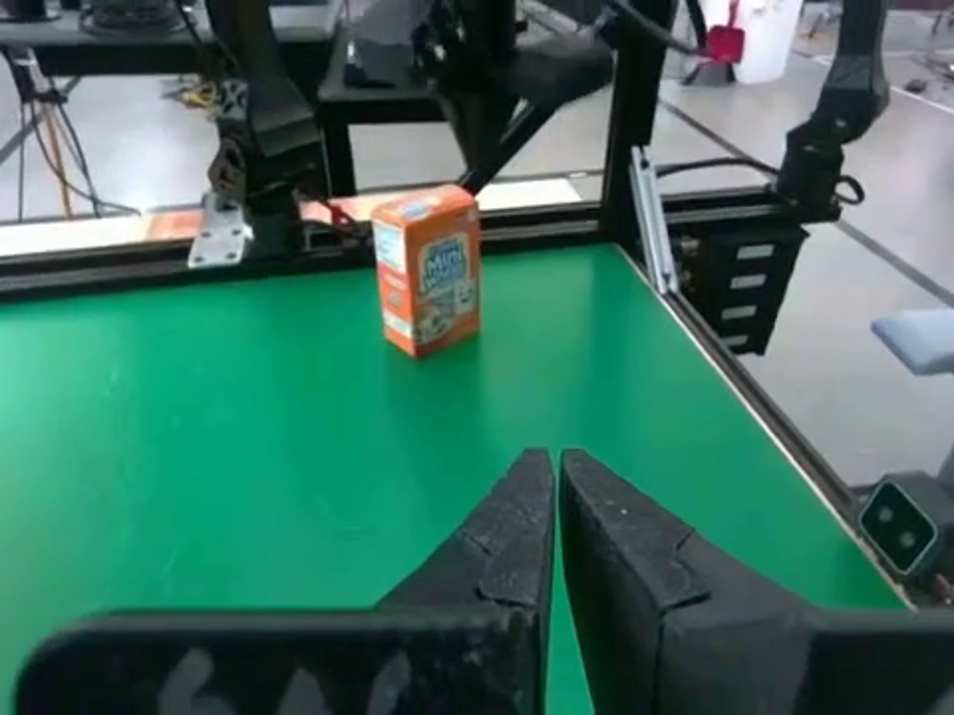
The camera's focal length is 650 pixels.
What does the orange box measure across, in centimetres? The orange box: about 8.4 centimetres.
camera to the orange box distance pls
Use centimetres. 47.9 centimetres.
Sanity check: how long is the orange box really, in centimetres? close to 12.8 centimetres
